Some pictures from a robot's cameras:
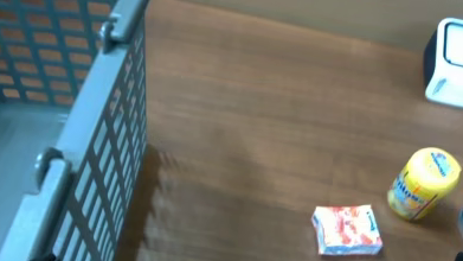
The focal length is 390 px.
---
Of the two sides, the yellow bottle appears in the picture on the right.
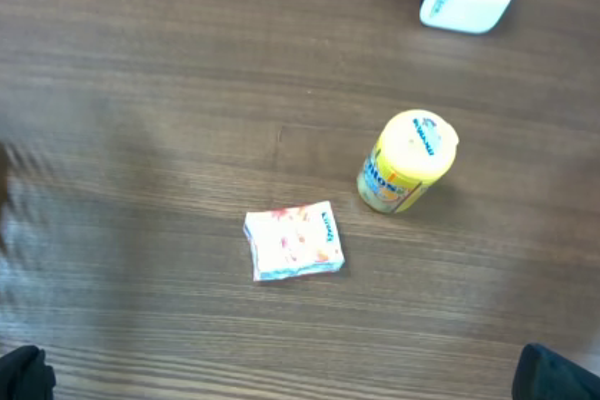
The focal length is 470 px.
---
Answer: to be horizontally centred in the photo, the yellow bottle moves left.
